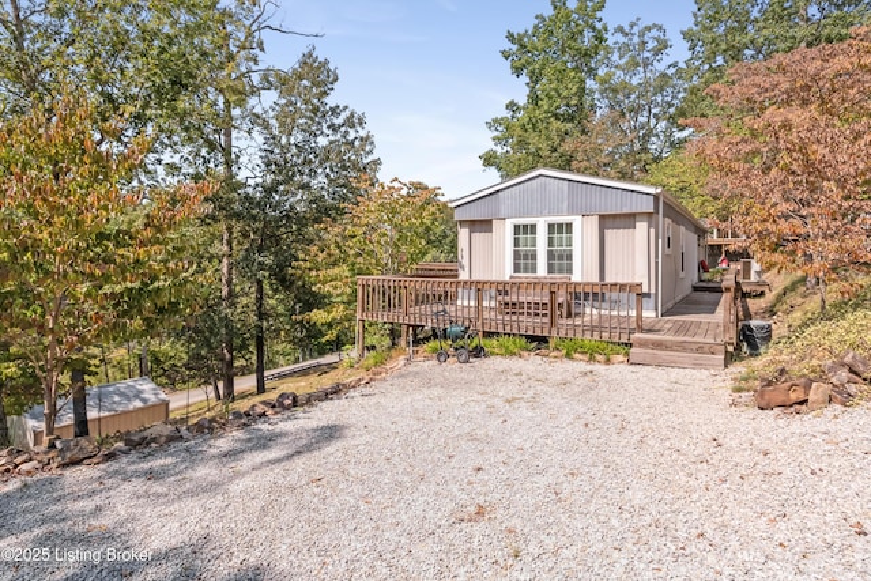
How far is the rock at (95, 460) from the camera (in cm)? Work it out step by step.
Endpoints: (83, 464), (107, 456)
Physical span ~ 28.3 cm
Span in pixels = sqrt((107 - 83)**2 + (464 - 456)**2) = 25 px
Focal length ~ 480 px
Distance = focal length * physical span / span in pixels = 480 * 28.3 / 25 = 543.4 cm
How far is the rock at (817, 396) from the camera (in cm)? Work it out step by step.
Endpoints: (818, 381), (818, 409)
Physical span ~ 29.6 cm
Span in pixels = 409 - 381 = 28 px
Distance = focal length * physical span / span in pixels = 480 * 29.6 / 28 = 507.4 cm
